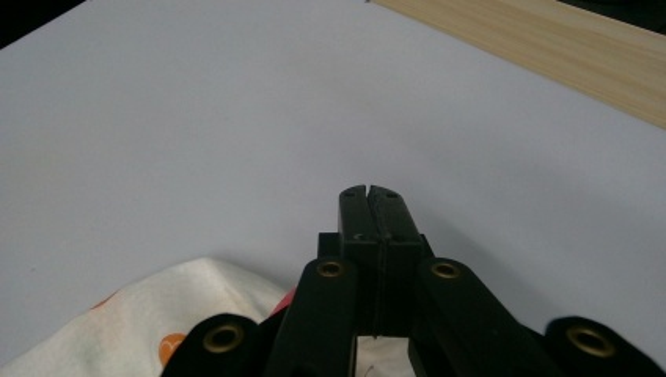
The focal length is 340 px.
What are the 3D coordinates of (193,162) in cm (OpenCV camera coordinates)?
(-7.6, -1.4, 18.6)

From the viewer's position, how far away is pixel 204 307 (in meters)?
0.143

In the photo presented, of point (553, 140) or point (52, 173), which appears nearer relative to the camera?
point (553, 140)

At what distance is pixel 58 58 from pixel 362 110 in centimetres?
23.3

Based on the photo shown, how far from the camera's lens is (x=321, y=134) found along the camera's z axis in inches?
7.25

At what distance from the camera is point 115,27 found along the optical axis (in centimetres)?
26.1

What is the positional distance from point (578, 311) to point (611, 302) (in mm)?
13

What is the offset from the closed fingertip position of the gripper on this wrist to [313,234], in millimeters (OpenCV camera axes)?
(-17, 14, 42)

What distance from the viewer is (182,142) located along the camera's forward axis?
0.637 ft

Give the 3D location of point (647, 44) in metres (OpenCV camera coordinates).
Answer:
(0.199, -0.091, 0.215)

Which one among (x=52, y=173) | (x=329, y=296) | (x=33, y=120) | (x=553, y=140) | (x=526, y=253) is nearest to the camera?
(x=329, y=296)

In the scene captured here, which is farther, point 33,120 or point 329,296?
point 33,120

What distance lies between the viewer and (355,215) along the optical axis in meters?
0.090

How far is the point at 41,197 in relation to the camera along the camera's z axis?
0.617ft

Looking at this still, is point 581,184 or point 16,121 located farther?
point 16,121

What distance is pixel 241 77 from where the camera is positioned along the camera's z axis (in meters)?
0.214

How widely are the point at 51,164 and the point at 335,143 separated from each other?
0.169 meters

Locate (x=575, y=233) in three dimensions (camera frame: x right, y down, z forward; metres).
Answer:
(0.101, 0.019, 0.141)

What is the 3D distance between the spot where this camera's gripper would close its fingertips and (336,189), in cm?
5.4

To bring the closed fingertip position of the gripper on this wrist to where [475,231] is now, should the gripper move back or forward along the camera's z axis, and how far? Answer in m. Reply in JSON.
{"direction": "forward", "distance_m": 0.034}

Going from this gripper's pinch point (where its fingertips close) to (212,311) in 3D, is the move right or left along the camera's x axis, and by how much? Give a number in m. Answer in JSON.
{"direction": "left", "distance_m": 0.059}

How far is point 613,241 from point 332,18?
203 mm

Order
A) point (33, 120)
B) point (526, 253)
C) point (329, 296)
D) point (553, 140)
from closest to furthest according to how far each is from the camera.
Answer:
point (329, 296)
point (526, 253)
point (553, 140)
point (33, 120)

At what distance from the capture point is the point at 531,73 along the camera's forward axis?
0.611 feet

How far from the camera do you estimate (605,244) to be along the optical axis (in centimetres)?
13.7

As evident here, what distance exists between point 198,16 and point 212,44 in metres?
0.039

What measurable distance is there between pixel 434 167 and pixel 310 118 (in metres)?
0.073
